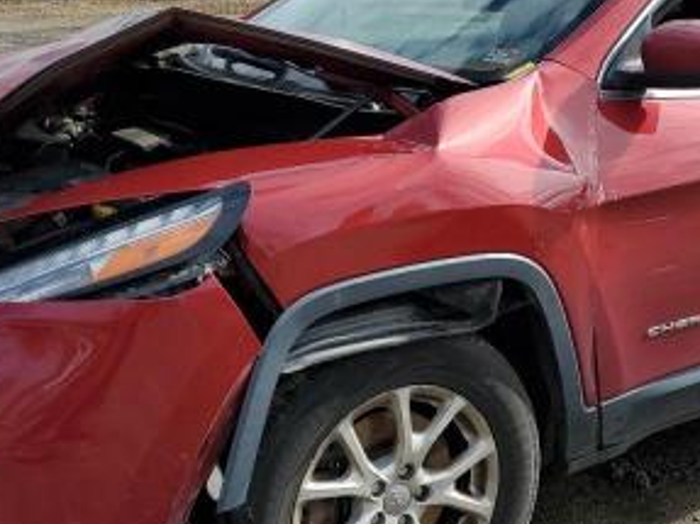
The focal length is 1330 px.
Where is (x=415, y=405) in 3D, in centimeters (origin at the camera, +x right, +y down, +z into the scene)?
(16, 34, 314)

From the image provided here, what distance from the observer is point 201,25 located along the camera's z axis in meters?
3.14

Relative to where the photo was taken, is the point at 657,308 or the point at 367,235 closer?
the point at 367,235

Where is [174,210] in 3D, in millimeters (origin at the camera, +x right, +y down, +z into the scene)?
(-371, -110, 2881)

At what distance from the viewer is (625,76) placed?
3413mm

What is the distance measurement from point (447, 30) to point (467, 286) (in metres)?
0.99

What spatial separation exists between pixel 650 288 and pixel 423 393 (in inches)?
29.0

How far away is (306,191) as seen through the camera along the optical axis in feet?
9.60

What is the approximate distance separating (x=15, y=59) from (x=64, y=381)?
133 centimetres

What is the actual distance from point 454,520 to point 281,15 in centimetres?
196

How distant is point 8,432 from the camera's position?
2722 mm

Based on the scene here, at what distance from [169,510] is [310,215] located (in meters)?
0.68

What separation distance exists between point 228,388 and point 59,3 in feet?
71.6

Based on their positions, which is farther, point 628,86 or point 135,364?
point 628,86

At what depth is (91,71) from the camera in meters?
3.33

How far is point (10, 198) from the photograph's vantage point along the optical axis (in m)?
3.37

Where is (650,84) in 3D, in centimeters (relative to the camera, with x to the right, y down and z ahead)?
(78, -46, 339)

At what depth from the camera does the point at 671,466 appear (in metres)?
4.33

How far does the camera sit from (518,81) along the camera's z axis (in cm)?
333

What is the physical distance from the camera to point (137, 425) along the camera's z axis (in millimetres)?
2754

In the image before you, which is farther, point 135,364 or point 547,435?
point 547,435
